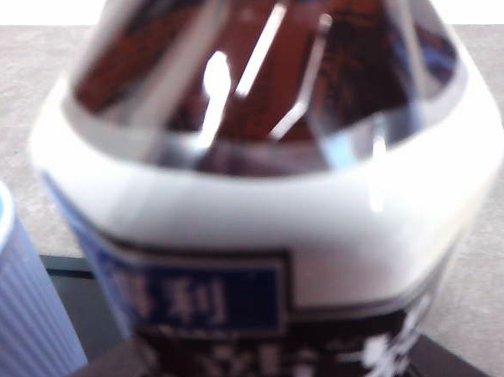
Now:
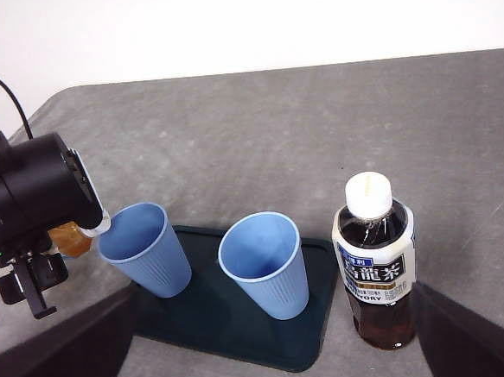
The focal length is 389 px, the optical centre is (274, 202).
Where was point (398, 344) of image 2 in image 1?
out of view
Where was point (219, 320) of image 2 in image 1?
out of view
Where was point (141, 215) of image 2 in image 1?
out of view
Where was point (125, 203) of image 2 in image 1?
out of view
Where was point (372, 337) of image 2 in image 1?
out of view
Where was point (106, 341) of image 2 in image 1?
on the gripper
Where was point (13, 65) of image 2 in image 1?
out of view
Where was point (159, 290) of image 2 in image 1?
out of view
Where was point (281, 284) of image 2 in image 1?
out of view
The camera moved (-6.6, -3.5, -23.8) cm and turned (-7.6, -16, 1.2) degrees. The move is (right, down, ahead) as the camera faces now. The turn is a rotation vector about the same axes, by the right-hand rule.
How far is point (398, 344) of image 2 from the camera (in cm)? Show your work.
In image 1: out of view, so can't triangulate
Depth by eye ≈ 38.2 cm
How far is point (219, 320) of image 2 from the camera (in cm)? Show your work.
In image 1: out of view, so can't triangulate
Depth by eye ≈ 45.0 cm
